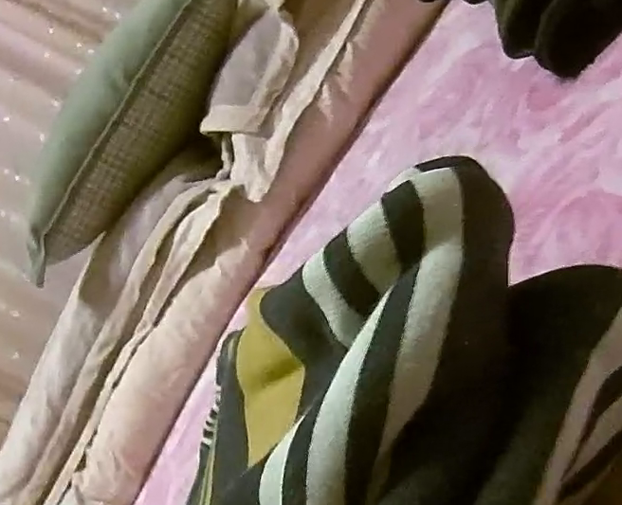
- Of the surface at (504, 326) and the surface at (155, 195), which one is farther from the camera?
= surface at (155, 195)
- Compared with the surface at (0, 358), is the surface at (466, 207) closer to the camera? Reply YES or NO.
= YES
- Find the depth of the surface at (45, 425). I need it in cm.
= 77.2
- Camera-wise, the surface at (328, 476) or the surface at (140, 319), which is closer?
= surface at (328, 476)
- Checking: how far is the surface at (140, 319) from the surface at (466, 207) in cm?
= 64.7
